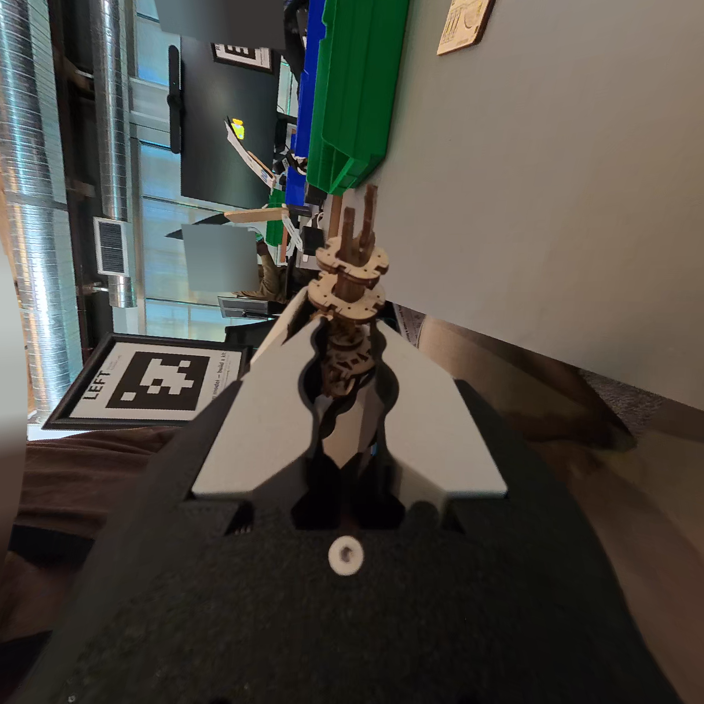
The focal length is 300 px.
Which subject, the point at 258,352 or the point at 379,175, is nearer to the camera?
the point at 258,352

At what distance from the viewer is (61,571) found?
0.225 metres

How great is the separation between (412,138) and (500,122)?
185 mm

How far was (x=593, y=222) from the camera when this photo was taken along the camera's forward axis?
0.150 meters

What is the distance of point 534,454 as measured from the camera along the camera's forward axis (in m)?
0.071

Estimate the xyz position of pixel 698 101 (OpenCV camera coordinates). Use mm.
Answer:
(135, -98, 115)

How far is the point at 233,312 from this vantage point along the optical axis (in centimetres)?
201.3

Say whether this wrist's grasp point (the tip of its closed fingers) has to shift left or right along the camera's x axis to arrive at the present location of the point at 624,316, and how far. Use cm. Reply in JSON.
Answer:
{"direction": "right", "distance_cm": 12.4}

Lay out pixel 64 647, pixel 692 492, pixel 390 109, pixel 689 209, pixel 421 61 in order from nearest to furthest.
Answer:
pixel 64 647 < pixel 689 209 < pixel 692 492 < pixel 421 61 < pixel 390 109

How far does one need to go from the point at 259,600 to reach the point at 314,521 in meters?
0.177

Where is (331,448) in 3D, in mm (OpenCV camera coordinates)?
(-12, 56, 173)

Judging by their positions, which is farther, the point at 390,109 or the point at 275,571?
the point at 390,109

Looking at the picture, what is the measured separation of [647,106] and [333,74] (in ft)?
1.347

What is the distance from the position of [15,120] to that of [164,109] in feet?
7.216

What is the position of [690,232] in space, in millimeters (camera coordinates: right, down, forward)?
(131, -46, 114)

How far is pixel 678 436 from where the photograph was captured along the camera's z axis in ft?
0.566

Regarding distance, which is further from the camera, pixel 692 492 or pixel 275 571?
pixel 692 492

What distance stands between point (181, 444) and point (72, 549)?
277 mm

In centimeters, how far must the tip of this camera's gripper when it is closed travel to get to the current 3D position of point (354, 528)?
16.0

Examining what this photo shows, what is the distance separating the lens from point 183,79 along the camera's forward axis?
10.044ft

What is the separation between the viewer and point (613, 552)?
17.5 cm

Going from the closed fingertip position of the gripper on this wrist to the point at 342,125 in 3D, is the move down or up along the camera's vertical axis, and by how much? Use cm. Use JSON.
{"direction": "up", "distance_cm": 30.9}

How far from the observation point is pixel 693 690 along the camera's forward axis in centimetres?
12.3

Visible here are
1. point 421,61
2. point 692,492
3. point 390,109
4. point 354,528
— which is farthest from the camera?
point 390,109

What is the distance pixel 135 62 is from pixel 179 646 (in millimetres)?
6264

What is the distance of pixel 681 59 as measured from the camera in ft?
0.396

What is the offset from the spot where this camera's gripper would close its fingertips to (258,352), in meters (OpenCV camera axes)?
(-0.055, 0.015, 0.025)
